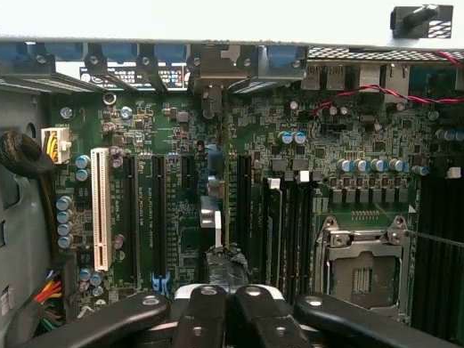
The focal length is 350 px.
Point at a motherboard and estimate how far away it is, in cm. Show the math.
Pixel: (310, 183)
Edges: (56, 179), (419, 197)
Span in the image = sqrt((419 - 56)**2 + (197 - 179)**2) = 363 px
Physical span ~ 28.0 cm
Depth = focal length * physical span / span in the image = 350 * 28.0 / 363 = 27.0 cm
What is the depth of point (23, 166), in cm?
19.4
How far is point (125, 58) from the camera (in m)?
0.137
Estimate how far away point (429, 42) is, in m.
0.109
